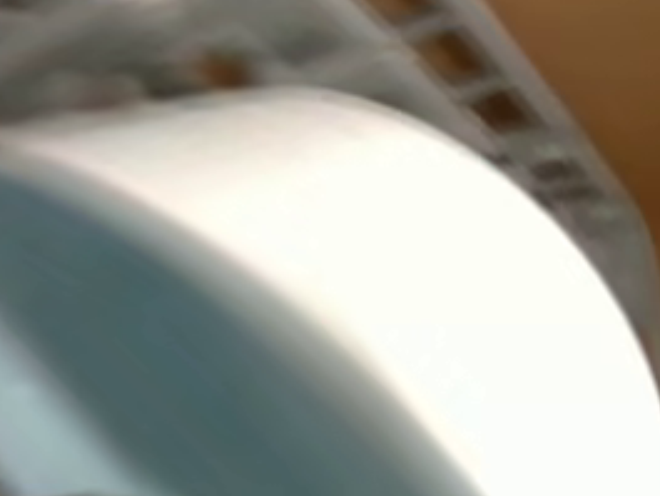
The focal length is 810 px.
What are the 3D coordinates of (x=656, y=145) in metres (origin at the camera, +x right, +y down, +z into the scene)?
(0.204, -0.065, 0.483)

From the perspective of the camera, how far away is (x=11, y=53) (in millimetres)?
240

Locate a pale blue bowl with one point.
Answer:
(307, 320)

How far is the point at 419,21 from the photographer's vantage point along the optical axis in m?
0.341

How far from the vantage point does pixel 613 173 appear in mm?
500

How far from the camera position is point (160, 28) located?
0.948 ft

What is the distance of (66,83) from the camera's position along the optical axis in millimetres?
254

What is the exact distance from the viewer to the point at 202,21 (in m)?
0.304

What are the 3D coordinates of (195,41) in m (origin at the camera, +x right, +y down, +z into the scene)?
(-0.046, -0.073, 0.303)

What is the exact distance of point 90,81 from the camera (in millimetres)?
264

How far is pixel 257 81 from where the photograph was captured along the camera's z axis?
32.6 centimetres
